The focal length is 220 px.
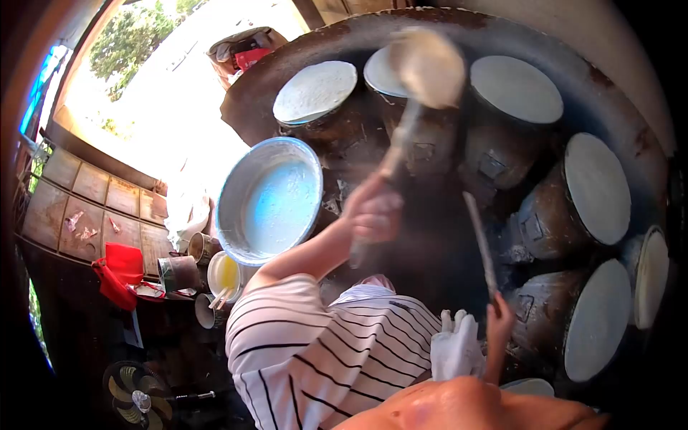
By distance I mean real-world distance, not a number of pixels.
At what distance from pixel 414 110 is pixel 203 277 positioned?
1.97m

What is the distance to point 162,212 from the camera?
180.6 cm

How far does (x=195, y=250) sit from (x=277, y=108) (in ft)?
5.18

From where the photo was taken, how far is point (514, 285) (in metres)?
0.97

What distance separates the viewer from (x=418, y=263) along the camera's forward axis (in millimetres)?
1175

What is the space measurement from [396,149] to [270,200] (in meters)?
0.82

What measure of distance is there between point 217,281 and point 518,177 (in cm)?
158.6

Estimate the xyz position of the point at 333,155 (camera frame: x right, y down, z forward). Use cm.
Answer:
(-6.5, -23.7, 97.9)

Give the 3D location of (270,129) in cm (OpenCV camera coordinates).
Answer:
(-46.5, -47.6, 121.6)

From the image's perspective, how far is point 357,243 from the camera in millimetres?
317

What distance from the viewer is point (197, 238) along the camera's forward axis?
5.203ft

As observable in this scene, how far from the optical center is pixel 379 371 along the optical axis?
0.518ft

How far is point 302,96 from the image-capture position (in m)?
0.79

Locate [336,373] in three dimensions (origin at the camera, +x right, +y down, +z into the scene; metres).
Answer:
(-0.009, 0.128, 0.135)

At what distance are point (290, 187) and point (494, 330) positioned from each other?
90.8cm

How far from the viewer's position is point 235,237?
0.91 m

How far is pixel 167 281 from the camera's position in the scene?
3.907 feet
